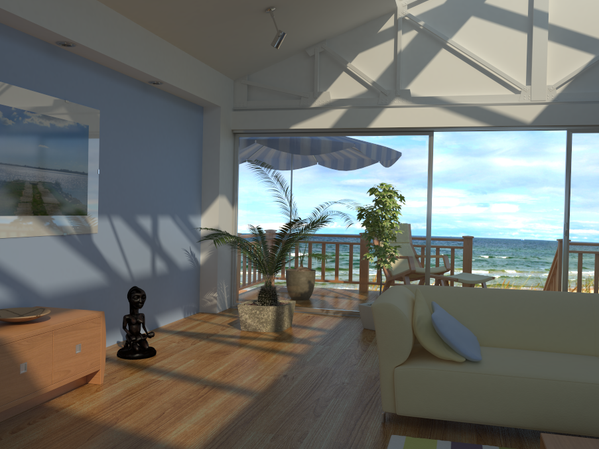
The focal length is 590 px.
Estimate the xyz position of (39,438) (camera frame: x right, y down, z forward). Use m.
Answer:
(-1.24, 1.03, 2.84)

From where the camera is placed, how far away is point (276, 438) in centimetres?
290

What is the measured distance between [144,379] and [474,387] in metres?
2.10

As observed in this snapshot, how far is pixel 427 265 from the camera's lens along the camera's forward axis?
20.0 ft

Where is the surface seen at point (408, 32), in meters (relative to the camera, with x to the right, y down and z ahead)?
(1.13, -2.00, 6.10)

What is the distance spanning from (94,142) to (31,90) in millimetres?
716

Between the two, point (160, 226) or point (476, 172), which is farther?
point (476, 172)

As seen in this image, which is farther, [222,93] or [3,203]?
[222,93]

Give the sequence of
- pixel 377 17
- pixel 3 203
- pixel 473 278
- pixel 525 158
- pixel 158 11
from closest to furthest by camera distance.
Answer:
pixel 3 203
pixel 158 11
pixel 377 17
pixel 473 278
pixel 525 158

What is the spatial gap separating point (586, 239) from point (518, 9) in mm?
2372

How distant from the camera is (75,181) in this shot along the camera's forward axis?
4.24 metres

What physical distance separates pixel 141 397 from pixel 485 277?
435 cm

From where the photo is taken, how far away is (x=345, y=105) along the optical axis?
624cm

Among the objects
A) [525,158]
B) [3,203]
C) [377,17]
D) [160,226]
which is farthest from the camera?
[525,158]

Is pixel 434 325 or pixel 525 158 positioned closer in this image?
pixel 434 325

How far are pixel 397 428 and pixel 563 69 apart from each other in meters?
4.24

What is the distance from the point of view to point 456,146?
12298 millimetres

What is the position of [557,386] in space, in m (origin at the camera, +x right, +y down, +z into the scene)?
(1.25, 0.78, 2.84)

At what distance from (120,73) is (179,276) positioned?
2.08 metres

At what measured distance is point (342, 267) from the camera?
6357 millimetres

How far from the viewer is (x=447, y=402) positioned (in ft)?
9.73

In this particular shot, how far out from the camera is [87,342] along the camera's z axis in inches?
140

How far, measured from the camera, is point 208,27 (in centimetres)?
508
